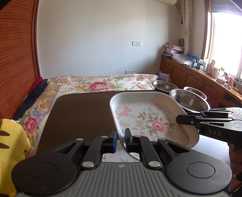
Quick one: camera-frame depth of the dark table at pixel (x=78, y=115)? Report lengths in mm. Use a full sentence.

The dark table at pixel (x=78, y=115) lies at roughly 340 millimeters from the camera.

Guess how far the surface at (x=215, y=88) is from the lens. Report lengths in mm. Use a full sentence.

The surface at (x=215, y=88) sits 1008 millimeters from the camera.

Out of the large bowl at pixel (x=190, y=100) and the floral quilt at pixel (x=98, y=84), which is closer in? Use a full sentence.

Looking at the large bowl at pixel (x=190, y=100) and the floral quilt at pixel (x=98, y=84), what sits nearer the lens is the large bowl.

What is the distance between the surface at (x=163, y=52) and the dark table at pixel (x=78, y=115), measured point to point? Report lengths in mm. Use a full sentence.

The direct distance between the surface at (x=163, y=52) and the dark table at pixel (x=78, y=115) works out to 2286 millimeters.

